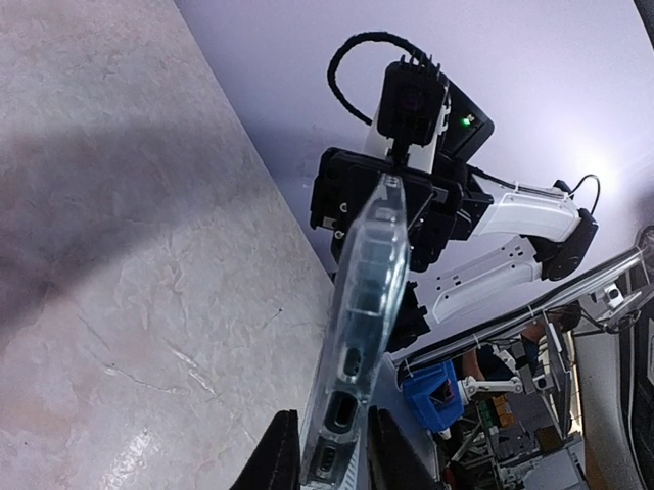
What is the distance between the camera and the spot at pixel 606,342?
Approximately 322.2 centimetres
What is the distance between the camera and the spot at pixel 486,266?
Approximately 49.9 centimetres
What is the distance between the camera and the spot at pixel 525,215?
Approximately 37.6 centimetres
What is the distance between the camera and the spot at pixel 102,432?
Approximately 16.6 centimetres
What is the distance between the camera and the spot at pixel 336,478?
Approximately 7.9 centimetres
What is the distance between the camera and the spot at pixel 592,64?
Approximately 55.2 centimetres
